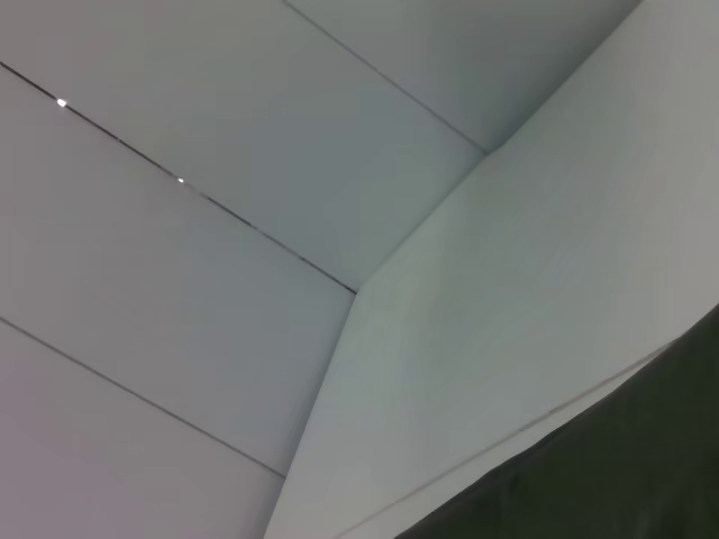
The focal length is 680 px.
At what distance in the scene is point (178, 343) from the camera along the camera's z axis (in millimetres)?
1037

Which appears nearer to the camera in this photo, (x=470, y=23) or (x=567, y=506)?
(x=567, y=506)

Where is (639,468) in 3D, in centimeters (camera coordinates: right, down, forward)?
(15.4, 11.1, 38.7)

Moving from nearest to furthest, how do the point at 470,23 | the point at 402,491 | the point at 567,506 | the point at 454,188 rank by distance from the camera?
the point at 567,506, the point at 402,491, the point at 470,23, the point at 454,188

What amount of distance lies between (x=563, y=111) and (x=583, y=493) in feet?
1.835

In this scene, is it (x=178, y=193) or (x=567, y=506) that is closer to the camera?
(x=567, y=506)

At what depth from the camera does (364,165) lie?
1.070 metres

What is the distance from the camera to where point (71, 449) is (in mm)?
897

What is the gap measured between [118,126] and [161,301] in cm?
28.8

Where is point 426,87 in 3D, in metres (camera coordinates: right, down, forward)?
(0.085, -0.262, 0.967)

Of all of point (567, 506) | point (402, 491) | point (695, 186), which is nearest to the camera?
point (567, 506)

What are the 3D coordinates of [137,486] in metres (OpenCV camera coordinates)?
(-0.305, 0.287, 0.915)

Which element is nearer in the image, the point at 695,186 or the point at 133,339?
the point at 695,186

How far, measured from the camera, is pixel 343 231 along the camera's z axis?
1167 millimetres

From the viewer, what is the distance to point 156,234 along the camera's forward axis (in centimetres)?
109.2

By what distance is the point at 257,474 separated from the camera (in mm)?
1007

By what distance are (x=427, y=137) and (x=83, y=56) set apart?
1.718 feet

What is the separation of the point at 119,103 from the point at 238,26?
245mm

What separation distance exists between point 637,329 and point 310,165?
0.708 meters

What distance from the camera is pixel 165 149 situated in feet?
3.618

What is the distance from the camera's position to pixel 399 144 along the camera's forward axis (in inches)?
40.78

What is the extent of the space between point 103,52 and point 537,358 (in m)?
0.797

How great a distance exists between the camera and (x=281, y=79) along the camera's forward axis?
3.259ft
